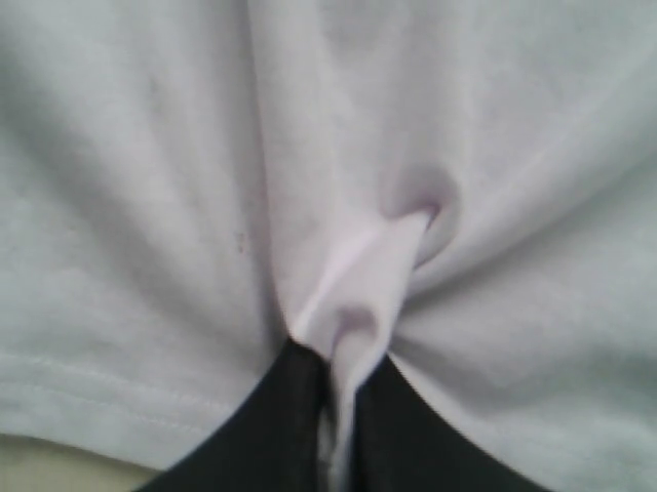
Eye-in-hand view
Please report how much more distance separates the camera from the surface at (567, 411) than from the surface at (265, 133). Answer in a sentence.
Taking the surface at (265, 133) as the reference, the surface at (567, 411) is farther away by 2.1 cm.
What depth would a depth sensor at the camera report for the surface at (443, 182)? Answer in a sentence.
The photo places the surface at (443, 182) at a depth of 11.0 cm.
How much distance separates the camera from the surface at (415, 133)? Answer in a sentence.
Along the camera's viewing axis, the surface at (415, 133) is 10.9 cm out.
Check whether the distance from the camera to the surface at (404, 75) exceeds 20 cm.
Nope
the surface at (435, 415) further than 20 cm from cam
Nope
